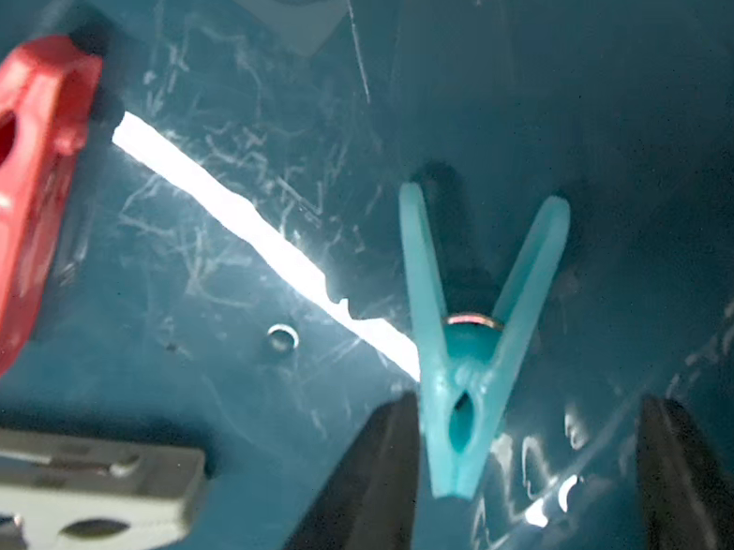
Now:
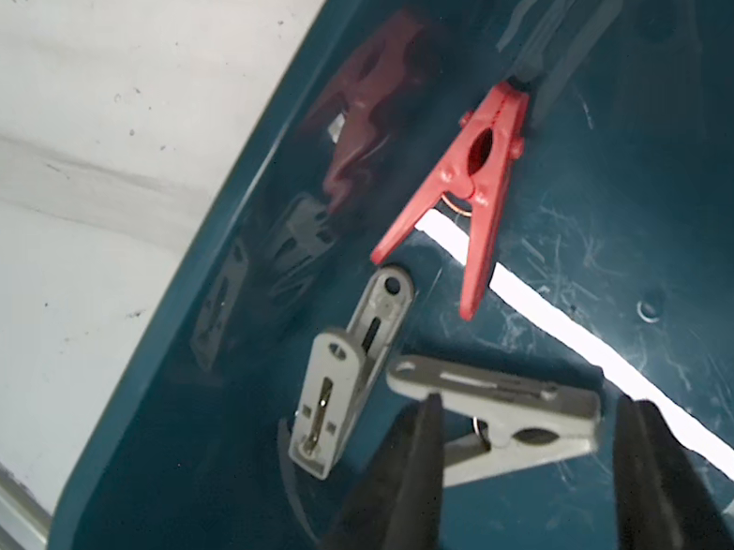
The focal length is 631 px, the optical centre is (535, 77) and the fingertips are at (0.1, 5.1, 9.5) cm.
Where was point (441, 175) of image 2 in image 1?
out of view
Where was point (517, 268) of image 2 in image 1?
[90, 297]
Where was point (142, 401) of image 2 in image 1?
out of view
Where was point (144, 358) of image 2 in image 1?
out of view
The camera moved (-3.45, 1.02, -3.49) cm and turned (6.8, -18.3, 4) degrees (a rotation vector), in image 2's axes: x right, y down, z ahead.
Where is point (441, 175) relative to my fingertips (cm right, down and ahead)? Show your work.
Match in image 1: out of view, so can't triangulate
Depth ≈ 15.9 cm
Right of the camera ≈ -2.4 cm
Down from the camera ≈ 2.3 cm
Offset = (right, down, depth) - fingertips = (-2.4, 2.3, 15.9) - (0.1, 5.1, 9.5) = (-2.5, -2.8, 6.4) cm
Between the fingers? no
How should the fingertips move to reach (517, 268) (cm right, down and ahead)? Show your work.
Match in image 1: (90, 297)
Lens distortion: small
With the camera's turn undone = (90, 297) rotated by (-6.8, 18.3, -4) degrees = (346, 367)
Shift in x = 346 - 517 = -171 px
Pixels from centre = 346 - 535 = -189 px
Depth = (focal length × move right - pixels from centre × move ahead) / shift = (631 × (-3.45) - (-189) × (-3.49)) / (-171) = (-2176.95 - 659.61) / (-171) = -2836.56 / (-171) = 16.6 cm
Right of the camera ≈ -0.5 cm
Down from the camera ≈ 4.7 cm
Offset = (right, down, depth) - fingertips = (-0.5, 4.7, 16.6) - (0.1, 5.1, 9.5) = (-0.6, -0.4, 7.1) cm
Between the fingers? no
